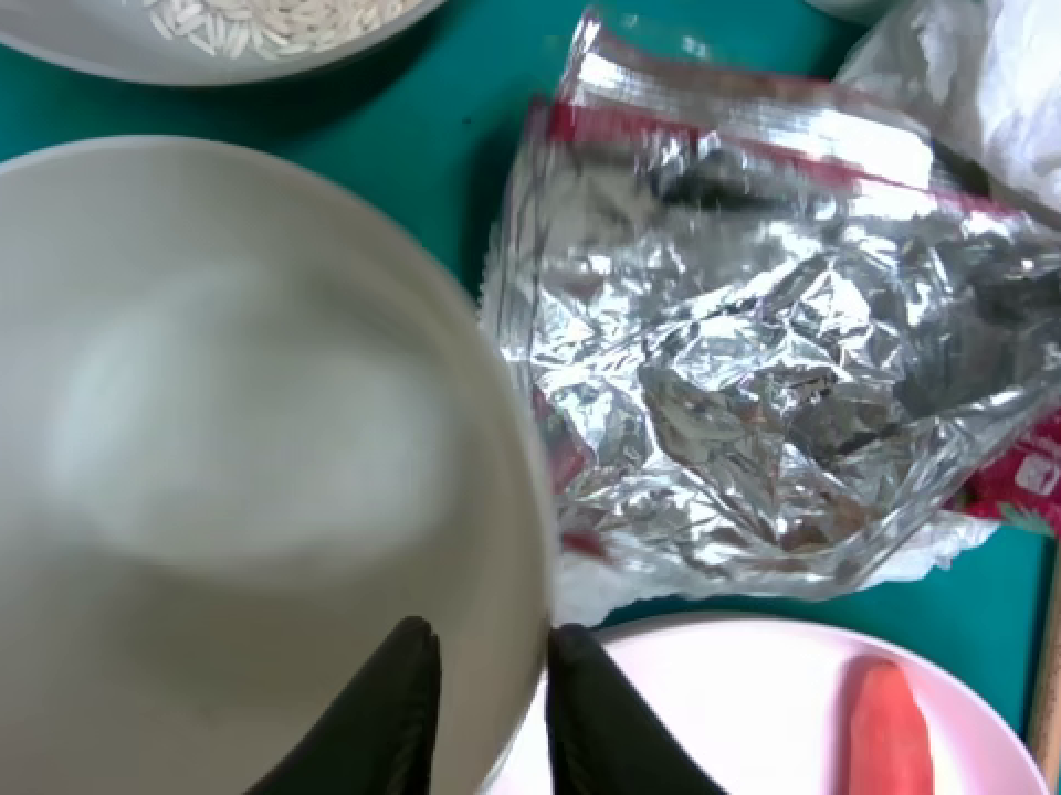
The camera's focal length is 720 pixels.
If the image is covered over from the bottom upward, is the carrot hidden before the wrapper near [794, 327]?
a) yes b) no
a
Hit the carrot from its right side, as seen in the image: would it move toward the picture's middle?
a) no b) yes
b
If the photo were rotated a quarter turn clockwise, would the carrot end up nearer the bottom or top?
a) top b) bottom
b
